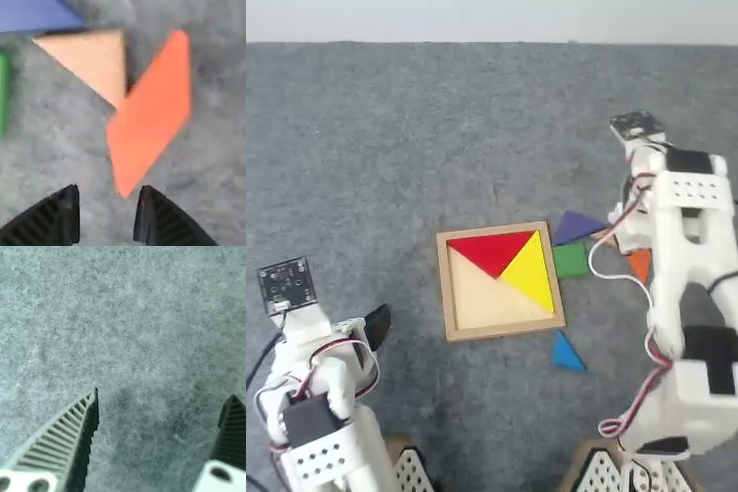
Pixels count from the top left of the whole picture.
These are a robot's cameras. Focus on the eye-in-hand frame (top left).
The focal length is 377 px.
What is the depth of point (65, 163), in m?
0.173
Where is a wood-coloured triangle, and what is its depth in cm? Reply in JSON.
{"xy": [92, 59], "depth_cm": 14.9}
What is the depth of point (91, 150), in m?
0.171
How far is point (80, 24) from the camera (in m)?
0.144
